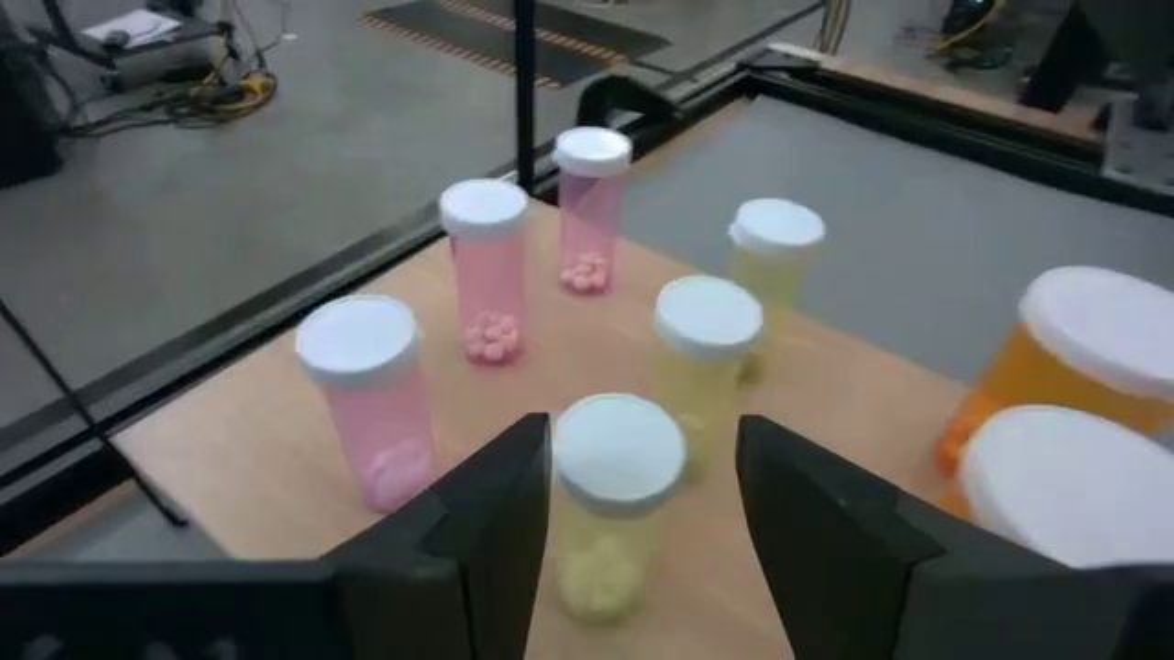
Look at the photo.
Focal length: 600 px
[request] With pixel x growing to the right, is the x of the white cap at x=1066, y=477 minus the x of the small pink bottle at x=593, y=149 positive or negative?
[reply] positive
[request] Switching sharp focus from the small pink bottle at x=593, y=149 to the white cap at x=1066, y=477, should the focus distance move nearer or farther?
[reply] nearer
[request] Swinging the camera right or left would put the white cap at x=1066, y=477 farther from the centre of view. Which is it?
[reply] left
